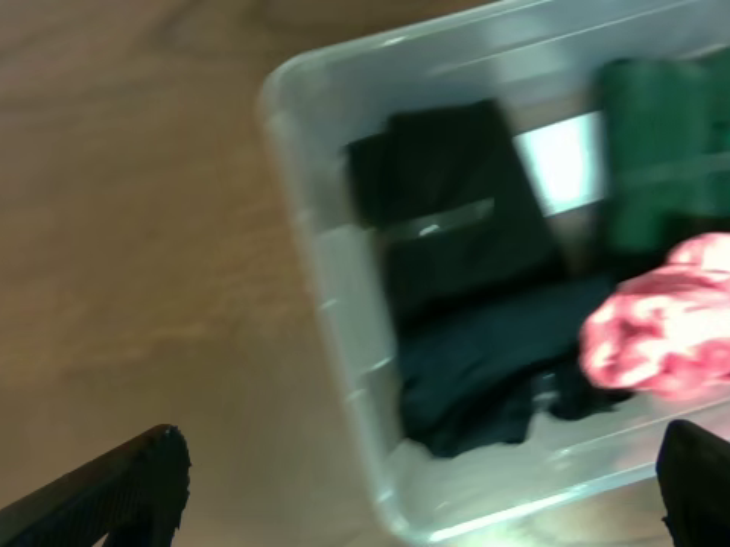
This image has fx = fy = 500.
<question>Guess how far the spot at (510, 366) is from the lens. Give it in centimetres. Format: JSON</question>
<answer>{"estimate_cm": 31.6}</answer>
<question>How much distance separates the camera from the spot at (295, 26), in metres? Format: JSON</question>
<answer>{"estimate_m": 0.422}</answer>
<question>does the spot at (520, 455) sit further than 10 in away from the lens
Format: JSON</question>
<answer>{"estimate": true}</answer>
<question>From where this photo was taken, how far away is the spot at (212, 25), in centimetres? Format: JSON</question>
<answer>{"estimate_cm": 42.8}</answer>
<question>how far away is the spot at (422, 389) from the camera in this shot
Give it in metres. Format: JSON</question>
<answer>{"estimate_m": 0.307}</answer>
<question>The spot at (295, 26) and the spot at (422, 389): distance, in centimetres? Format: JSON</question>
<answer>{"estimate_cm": 31.8}</answer>
